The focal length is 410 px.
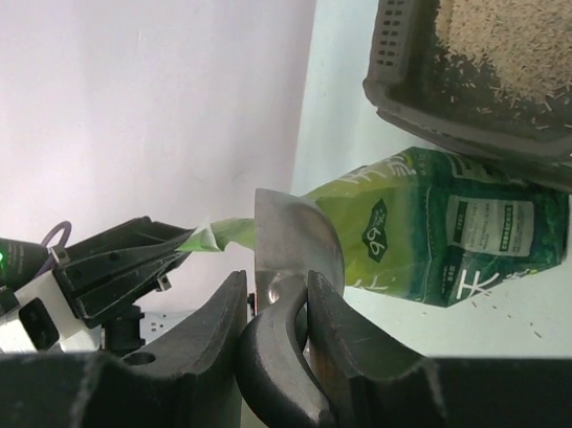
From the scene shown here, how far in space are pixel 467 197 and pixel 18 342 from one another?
401 mm

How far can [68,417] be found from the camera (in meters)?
0.03

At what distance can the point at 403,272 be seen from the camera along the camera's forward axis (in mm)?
318

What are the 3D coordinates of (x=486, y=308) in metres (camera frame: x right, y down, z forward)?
(0.206, 0.097, 0.417)

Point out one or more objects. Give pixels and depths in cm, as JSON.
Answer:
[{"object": "silver scoop", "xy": [293, 241], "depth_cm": 17.0}]

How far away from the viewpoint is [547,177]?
275 millimetres

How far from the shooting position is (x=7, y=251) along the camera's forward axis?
0.42 meters

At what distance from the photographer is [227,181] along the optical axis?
3.180 feet

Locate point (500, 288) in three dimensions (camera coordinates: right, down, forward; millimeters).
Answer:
(211, 74, 401)

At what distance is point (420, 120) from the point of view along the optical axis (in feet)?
1.22

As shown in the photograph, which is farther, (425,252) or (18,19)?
(18,19)

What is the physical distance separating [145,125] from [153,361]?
2.824 feet

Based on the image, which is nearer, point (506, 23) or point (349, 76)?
point (506, 23)

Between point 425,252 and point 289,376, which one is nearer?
point 289,376

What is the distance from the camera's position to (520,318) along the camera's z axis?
37.9 cm

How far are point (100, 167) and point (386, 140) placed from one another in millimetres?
604

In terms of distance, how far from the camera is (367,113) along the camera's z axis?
63.7 cm

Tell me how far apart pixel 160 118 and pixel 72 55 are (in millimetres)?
192
